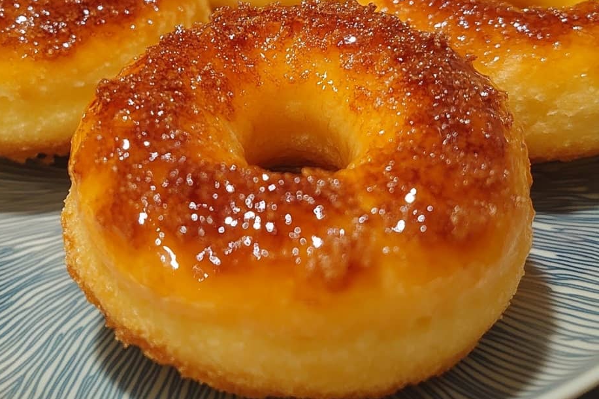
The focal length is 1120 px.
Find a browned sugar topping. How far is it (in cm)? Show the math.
Location: (304, 207)
Edges: (74, 154), (509, 137)
Size in the image = sqrt((509 - 74)**2 + (154 - 137)**2) = 435 px
True size ~ 7.8 cm
Distance = focal length * true size / size in the image = 1120 * 7.8 / 435 = 20.1 cm
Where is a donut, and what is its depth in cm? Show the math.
Location: (299, 204)
Edges: (68, 197), (530, 211)
Size in the image = sqrt((530 - 68)**2 + (211 - 197)**2) = 462 px
True size ~ 8.1 cm
Distance = focal length * true size / size in the image = 1120 * 8.1 / 462 = 19.6 cm
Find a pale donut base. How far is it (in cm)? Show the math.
Location: (303, 329)
Edges: (89, 299), (484, 329)
Size in the image = sqrt((484 - 89)**2 + (329 - 299)**2) = 396 px
True size ~ 6.7 cm
Distance = focal length * true size / size in the image = 1120 * 6.7 / 396 = 18.9 cm
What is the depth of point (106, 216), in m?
0.195
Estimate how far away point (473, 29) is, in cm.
24.2
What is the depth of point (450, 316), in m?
0.191
